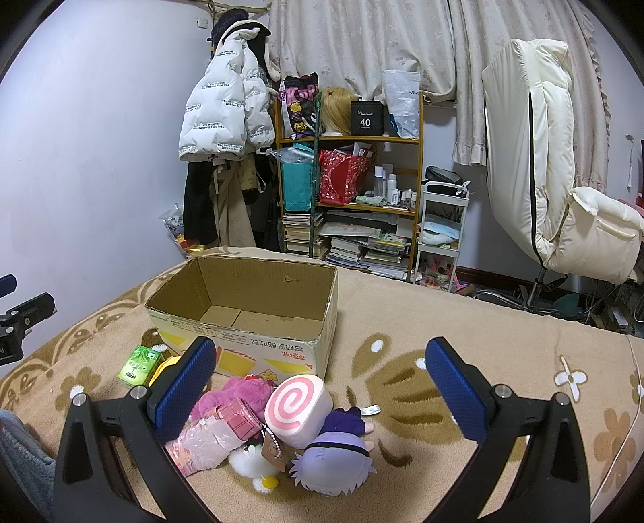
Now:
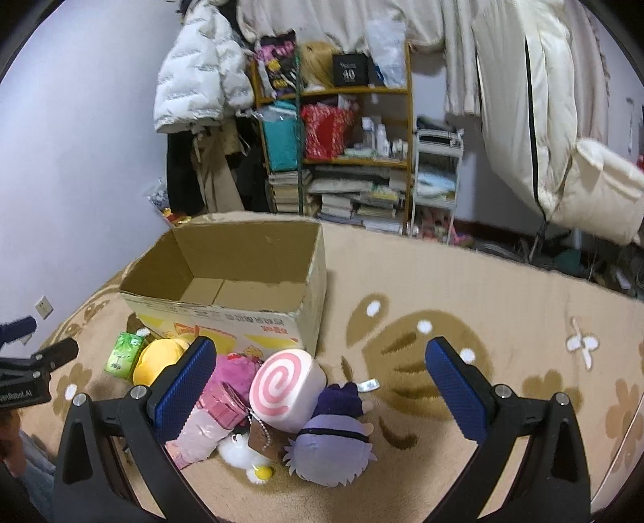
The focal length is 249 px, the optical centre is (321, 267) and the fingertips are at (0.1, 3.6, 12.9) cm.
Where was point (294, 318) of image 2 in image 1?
[313, 346]
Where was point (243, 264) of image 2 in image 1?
[262, 297]
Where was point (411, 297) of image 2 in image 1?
[412, 337]
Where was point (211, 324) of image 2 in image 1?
[234, 346]
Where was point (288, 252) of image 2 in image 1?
[305, 291]
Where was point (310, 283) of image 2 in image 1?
[327, 319]
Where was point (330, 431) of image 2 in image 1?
[336, 445]
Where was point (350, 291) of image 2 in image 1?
[357, 329]
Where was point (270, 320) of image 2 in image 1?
[291, 347]
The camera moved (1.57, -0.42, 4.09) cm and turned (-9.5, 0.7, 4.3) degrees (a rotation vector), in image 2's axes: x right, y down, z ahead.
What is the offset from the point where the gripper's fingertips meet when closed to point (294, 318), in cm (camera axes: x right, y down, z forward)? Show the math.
In image 1: (313, 346)
Lens distortion: small
Without the rotation = (313, 346) rotated by (9.5, -0.7, -4.3) degrees = (315, 303)
Disparity in x = 315 - 294 = 21 px
Pixels from centre = 315 - 321 = -6 px
Depth = (focal length * move right - pixels from centre * move ahead) / disparity = (249 * 1.57 - (-6) * 4.09) / 21 = (390.93 - (-24.54)) / 21 = 415.47 / 21 = 19.8 cm
Right of the camera = (x - centre x) * depth / focal length = (294 - 321) * 19.8 / 249 = -2.1 cm
Down from the camera = (y - centre y) * depth / focal length = (318 - 267) * 19.8 / 249 = 4.1 cm
From the fingertips = (right, down, depth) - fingertips = (-2.1, 4.1, 19.8) - (0.1, 3.6, 12.9) = (-2.2, 0.5, 6.9) cm
Would closing now pinch that exact spot? no
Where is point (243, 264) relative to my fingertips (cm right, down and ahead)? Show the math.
In image 1: (262, 297)
Lens distortion: too large to triangulate
Depth ~ 36.4 cm
Right of the camera ~ -11.7 cm
Down from the camera ~ -0.5 cm
From the fingertips = (right, down, depth) - fingertips = (-11.7, -0.5, 36.4) - (0.1, 3.6, 12.9) = (-11.8, -4.1, 23.5) cm
Would closing now pinch that exact spot? no
